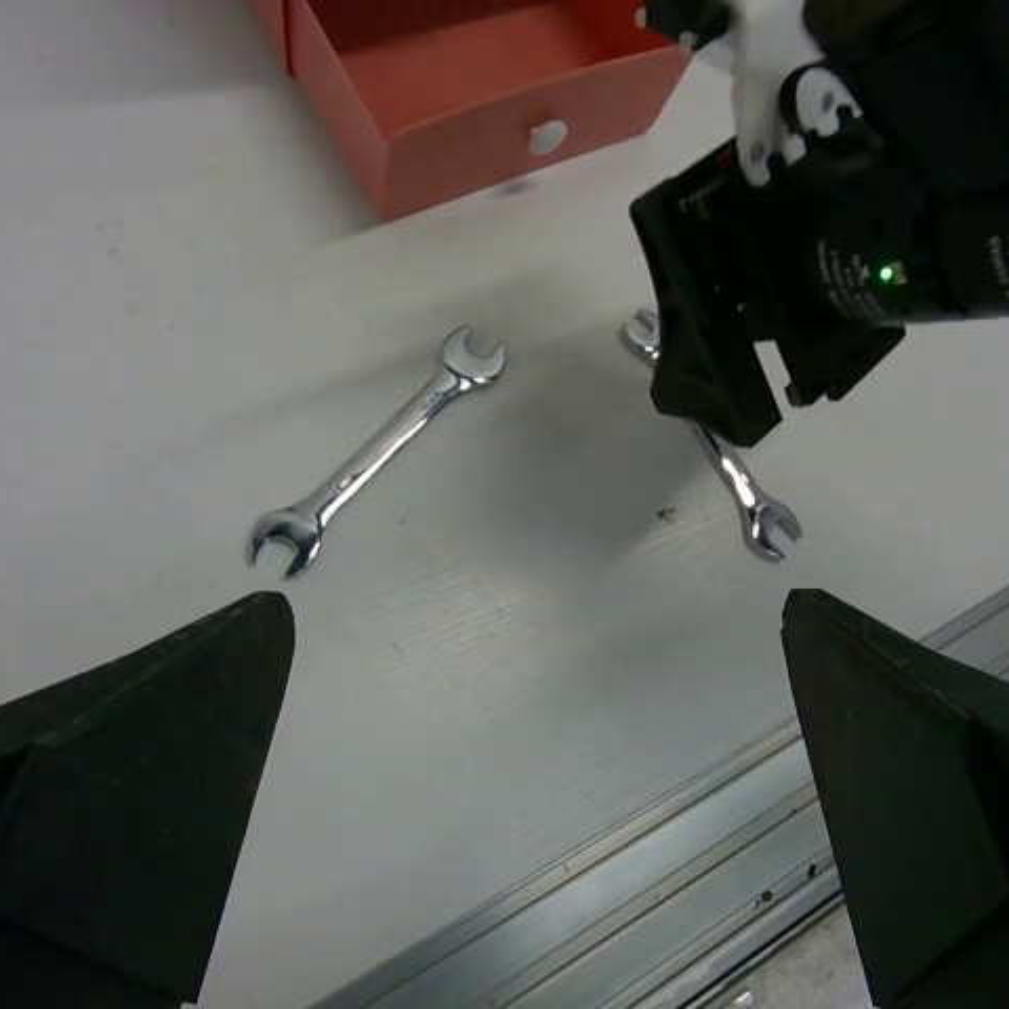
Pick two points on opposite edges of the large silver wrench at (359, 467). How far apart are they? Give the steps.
Actual span ≈ 12.9 cm
Endpoints: (284, 543), (474, 353)
Span in the image = √((474 - 284)² + (543 - 353)²) = 269 px
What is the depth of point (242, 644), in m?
0.129
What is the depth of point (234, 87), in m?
0.414
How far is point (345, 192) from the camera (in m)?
0.414
